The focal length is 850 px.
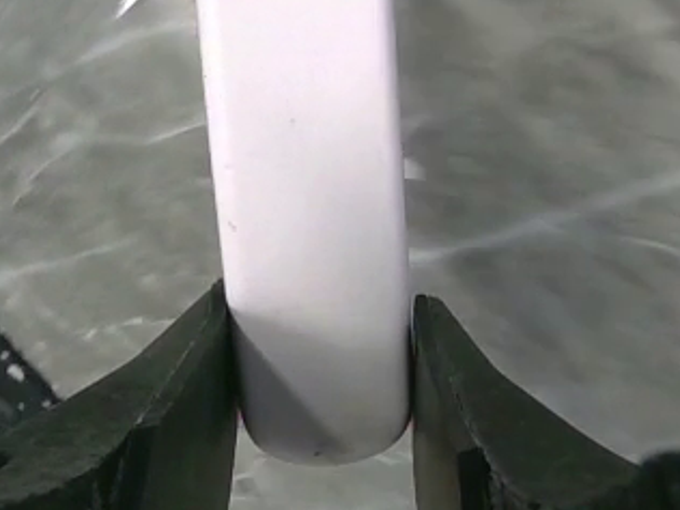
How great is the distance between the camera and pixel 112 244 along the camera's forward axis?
0.256 m

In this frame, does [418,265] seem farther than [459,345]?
Yes

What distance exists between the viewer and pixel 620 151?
8.74 inches

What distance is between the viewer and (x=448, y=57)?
0.729ft

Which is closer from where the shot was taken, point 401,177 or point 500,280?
point 401,177

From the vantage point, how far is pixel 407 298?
128 millimetres

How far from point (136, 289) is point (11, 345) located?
0.048 metres

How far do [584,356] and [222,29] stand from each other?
0.163m

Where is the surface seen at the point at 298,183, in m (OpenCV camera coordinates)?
(-0.006, -0.010, 0.122)

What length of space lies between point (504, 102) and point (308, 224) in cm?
11.7

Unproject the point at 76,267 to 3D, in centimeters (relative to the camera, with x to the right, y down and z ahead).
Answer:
(-8.0, 0.4, 26.0)

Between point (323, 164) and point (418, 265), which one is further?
point (418, 265)

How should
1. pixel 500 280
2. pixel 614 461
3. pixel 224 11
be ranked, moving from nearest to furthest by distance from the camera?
1. pixel 614 461
2. pixel 224 11
3. pixel 500 280

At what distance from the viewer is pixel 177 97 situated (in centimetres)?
23.8

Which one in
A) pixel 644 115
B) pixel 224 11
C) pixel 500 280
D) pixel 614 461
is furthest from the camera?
pixel 500 280

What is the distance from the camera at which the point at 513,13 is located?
21.6 centimetres

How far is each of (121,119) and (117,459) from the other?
0.585 ft

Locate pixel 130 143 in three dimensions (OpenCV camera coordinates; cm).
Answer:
(-6.1, -3.2, 24.5)

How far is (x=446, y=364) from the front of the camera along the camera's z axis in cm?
10.8

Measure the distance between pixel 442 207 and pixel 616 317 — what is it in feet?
0.189

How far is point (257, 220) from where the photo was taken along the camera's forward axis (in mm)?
124

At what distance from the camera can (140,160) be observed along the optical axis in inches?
9.68
